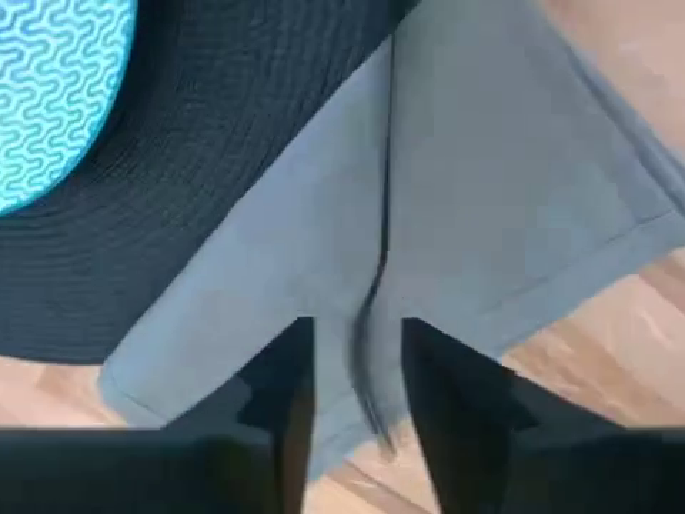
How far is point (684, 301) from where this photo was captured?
179mm

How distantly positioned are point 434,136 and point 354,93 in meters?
0.031

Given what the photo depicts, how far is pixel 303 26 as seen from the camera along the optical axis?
0.151m

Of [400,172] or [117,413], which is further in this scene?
[117,413]

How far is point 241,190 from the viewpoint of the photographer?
0.584 ft

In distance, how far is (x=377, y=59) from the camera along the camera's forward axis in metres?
0.152

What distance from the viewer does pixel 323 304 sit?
7.59 inches

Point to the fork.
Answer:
(361, 341)

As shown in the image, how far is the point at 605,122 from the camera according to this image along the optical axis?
15.4 cm

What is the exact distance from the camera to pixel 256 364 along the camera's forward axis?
0.077m

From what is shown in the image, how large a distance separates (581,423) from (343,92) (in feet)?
0.418

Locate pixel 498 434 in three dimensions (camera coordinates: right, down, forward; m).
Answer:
(0.021, 0.024, 0.062)

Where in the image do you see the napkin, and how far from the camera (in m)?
(507,200), 0.168 m

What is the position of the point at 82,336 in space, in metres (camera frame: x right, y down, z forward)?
(-0.129, 0.039, 0.221)

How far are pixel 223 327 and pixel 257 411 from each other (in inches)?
5.81

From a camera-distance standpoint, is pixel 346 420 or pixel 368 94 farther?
pixel 346 420

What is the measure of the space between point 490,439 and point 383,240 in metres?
0.118

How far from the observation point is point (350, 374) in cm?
20.6

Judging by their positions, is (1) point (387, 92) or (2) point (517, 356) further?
(2) point (517, 356)
